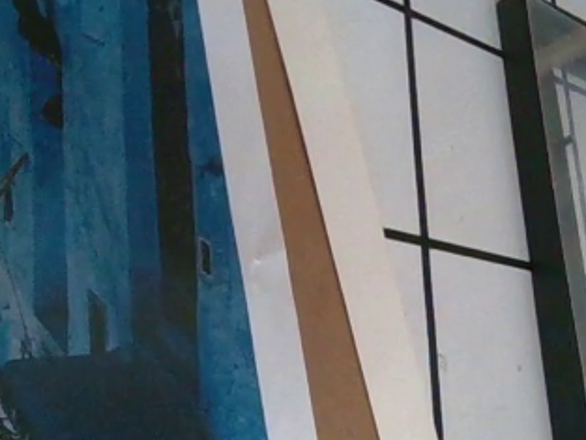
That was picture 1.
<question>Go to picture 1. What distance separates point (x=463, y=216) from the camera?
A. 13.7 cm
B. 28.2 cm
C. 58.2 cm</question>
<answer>B. 28.2 cm</answer>
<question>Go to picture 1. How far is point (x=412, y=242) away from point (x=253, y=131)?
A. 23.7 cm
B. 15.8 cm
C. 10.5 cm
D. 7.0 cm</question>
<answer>D. 7.0 cm</answer>
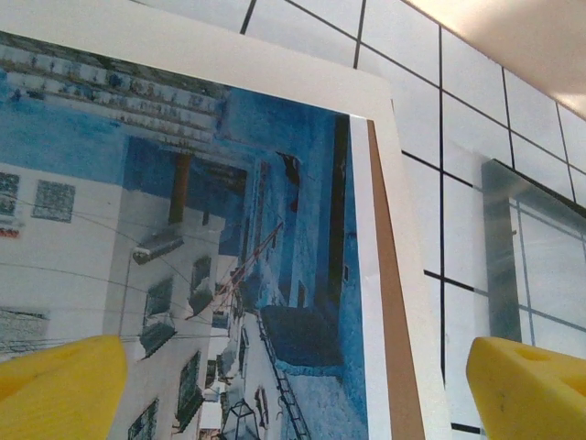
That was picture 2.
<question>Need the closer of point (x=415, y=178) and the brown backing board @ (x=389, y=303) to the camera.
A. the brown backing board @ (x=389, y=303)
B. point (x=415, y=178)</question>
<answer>A. the brown backing board @ (x=389, y=303)</answer>
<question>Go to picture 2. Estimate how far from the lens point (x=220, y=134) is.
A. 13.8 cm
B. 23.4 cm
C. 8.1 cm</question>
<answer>B. 23.4 cm</answer>
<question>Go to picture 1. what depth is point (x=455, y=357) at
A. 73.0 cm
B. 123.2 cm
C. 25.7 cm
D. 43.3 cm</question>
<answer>C. 25.7 cm</answer>
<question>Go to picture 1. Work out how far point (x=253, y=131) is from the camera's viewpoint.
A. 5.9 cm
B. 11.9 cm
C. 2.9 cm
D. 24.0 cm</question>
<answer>D. 24.0 cm</answer>
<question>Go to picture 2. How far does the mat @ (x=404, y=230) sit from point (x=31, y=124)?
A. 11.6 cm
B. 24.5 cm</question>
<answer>B. 24.5 cm</answer>
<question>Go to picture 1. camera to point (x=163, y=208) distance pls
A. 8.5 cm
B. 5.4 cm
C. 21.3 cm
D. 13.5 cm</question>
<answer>C. 21.3 cm</answer>
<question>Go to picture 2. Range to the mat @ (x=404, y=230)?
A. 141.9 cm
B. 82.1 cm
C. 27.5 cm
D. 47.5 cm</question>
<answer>C. 27.5 cm</answer>
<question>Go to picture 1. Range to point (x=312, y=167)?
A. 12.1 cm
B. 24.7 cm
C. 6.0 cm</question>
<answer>B. 24.7 cm</answer>
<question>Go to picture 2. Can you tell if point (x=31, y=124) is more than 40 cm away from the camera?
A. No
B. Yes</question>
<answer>A. No</answer>
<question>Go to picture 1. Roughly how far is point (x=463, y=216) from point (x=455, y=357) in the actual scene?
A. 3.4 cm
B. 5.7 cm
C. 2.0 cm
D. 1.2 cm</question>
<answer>B. 5.7 cm</answer>
